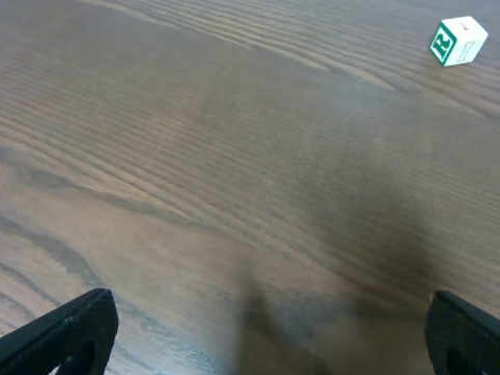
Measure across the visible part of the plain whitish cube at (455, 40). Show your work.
Physical size ≈ 4.0 cm
Endpoints: (437, 31), (477, 51)
Size in pixels = √((477 − 437)² + (51 − 31)²) = 45 px
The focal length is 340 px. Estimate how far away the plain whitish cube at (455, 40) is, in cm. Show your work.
Depth = focal length × physical size / size in pixels = 340 × 4.0 / 45 = 30.2 cm
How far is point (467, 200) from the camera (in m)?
0.239
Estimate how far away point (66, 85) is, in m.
0.299
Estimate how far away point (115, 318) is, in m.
0.099
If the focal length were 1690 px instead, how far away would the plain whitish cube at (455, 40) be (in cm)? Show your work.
Depth = focal length × physical size / size in pixels = 1690 × 4.0 / 45 = 150.2 cm
